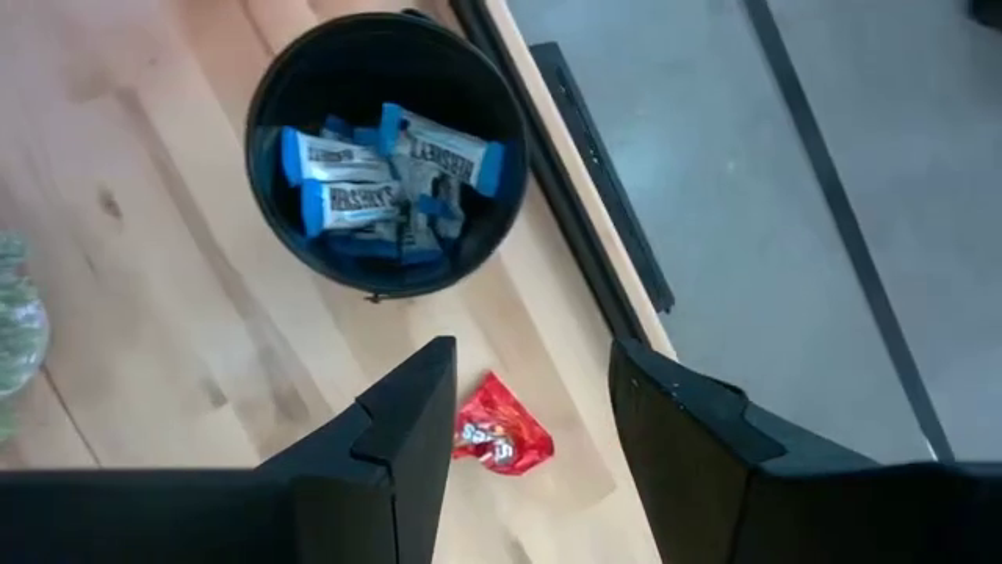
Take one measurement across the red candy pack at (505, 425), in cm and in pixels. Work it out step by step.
True span ≈ 4.9 cm
Edge pixels: (475, 455), (524, 409)
Apparent span = √((524 - 475)² + (455 - 409)²) = 67 px
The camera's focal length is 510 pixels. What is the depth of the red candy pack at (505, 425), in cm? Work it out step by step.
Depth = focal length · true span / apparent span = 510 · 4.9 / 67 = 37.3 cm
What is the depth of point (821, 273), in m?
1.438
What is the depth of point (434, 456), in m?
0.081
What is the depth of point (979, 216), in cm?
156.5
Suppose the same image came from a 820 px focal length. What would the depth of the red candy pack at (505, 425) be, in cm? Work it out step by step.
Depth = focal length · true span / apparent span = 820 · 4.9 / 67 = 60.0 cm
